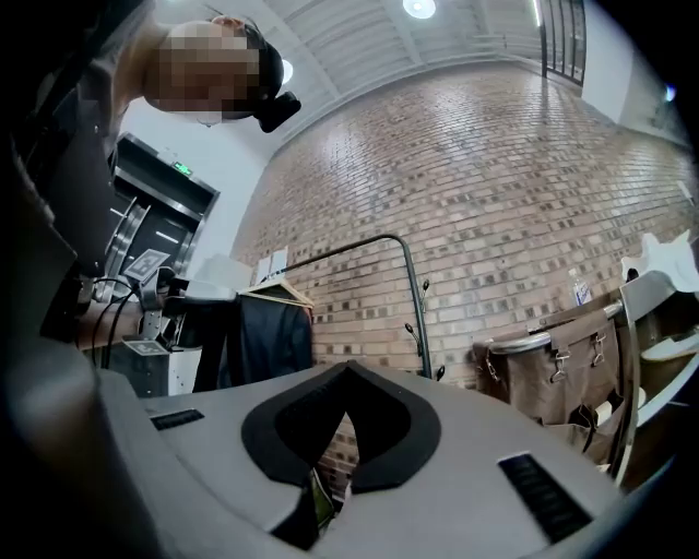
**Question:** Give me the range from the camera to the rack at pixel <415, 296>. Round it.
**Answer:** about 55 cm

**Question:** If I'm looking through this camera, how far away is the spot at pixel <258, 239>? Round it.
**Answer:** about 185 cm

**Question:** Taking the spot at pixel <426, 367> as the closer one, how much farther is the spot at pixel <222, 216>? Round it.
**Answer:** about 180 cm

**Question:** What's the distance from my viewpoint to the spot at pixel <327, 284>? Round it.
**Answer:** about 107 cm

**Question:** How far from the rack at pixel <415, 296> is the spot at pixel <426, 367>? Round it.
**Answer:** about 24 cm

